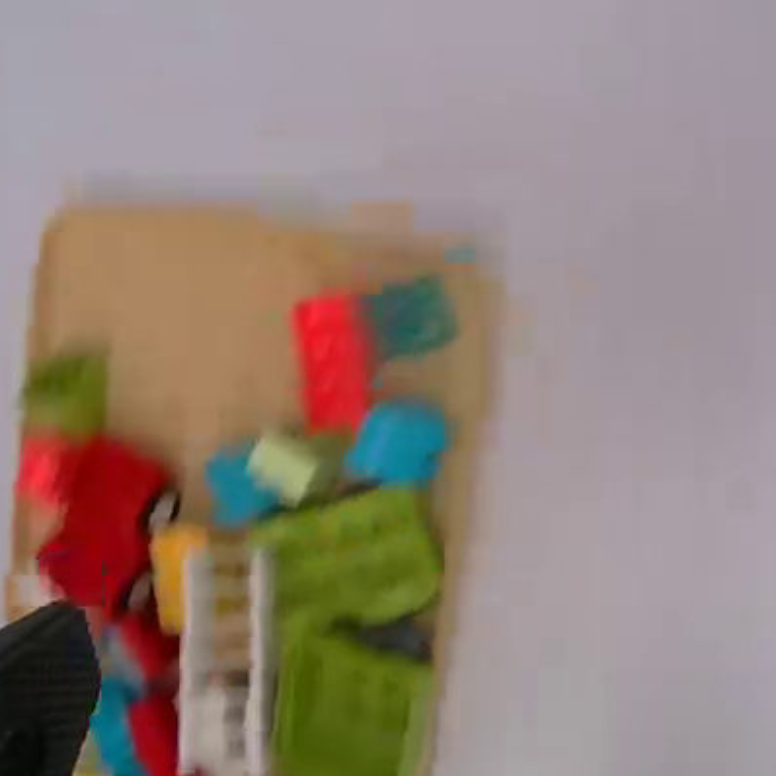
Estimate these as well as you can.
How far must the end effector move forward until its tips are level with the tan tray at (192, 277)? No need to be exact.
around 12 in

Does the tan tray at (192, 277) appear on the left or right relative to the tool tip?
left

